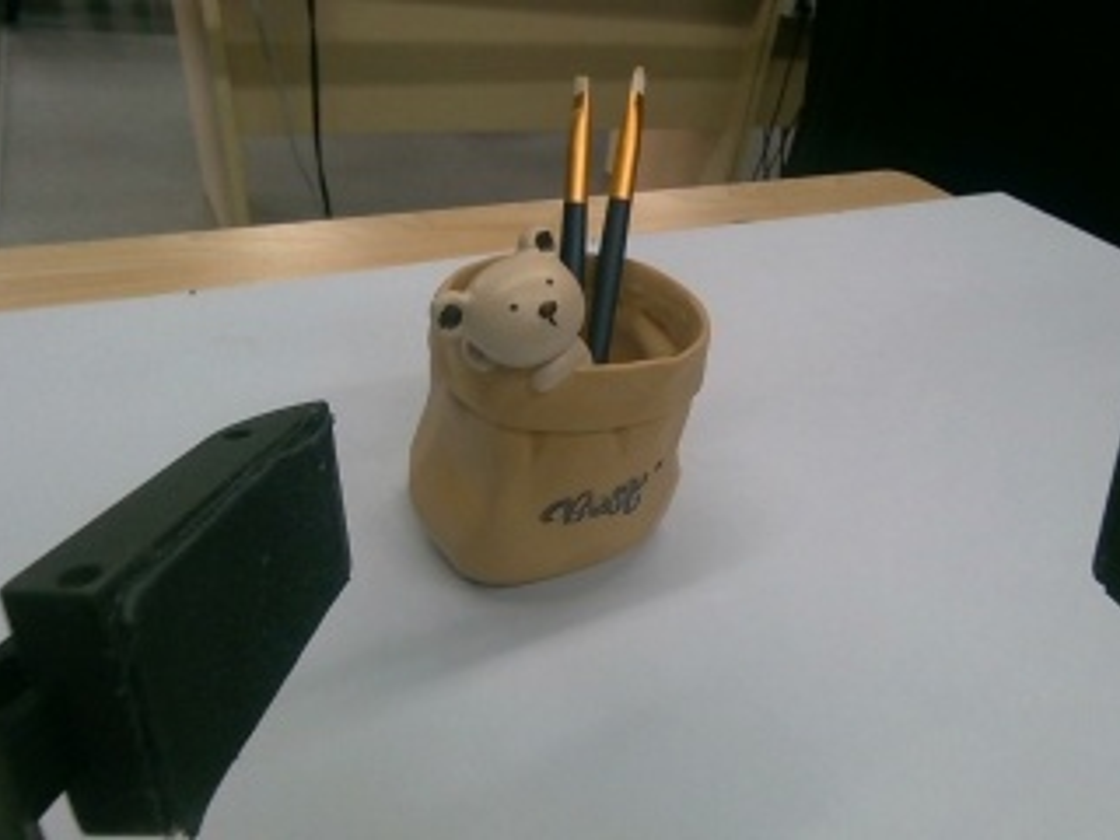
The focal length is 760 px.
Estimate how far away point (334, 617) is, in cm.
20.8
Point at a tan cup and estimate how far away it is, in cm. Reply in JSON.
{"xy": [544, 470], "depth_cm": 19.9}
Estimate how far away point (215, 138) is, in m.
1.467
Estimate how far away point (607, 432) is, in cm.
19.9
